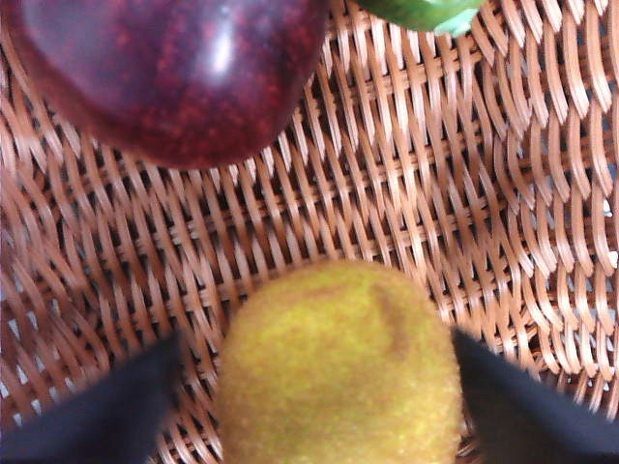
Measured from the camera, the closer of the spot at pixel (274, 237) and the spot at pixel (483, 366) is the spot at pixel (483, 366).
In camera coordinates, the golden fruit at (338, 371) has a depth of 0.088 m.
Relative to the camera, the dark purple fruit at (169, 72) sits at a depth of 0.071 m.
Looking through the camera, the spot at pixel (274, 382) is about 0.090 m away.
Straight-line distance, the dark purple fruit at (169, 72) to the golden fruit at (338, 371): 0.063 m.
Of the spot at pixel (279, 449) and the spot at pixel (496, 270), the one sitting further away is the spot at pixel (496, 270).
